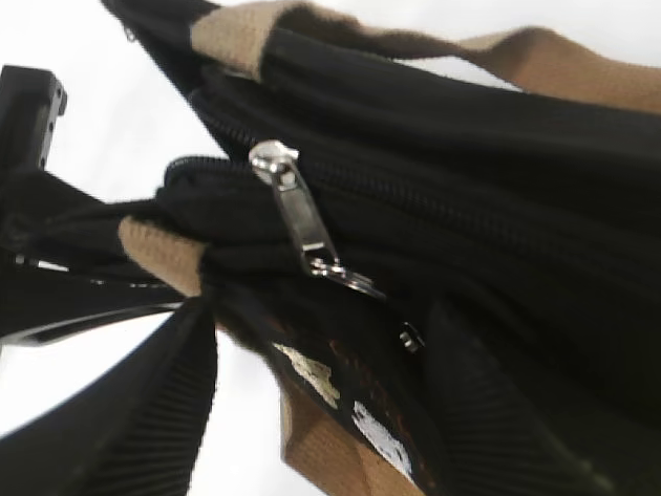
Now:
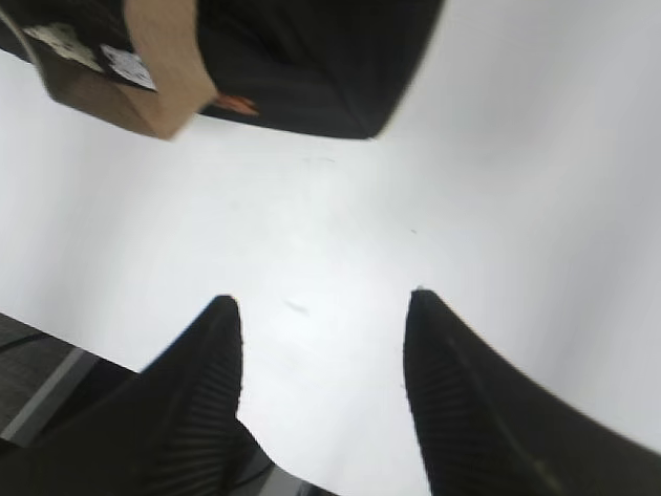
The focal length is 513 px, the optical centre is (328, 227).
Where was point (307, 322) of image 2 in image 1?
out of view
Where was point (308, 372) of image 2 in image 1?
out of view
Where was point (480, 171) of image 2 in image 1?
out of view
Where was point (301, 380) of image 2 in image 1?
out of view
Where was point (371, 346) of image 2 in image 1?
out of view
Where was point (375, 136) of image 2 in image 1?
out of view
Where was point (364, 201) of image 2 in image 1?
out of view
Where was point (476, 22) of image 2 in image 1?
out of view
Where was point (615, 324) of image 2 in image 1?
out of view
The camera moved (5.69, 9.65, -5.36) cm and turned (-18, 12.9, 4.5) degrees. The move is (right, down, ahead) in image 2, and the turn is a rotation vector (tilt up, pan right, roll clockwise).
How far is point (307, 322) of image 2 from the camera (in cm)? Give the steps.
Same point in image 1: out of view, so can't triangulate
Depth ≈ 34.1 cm
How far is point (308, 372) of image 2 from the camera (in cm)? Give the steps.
Same point in image 1: out of view, so can't triangulate
Depth ≈ 34.6 cm
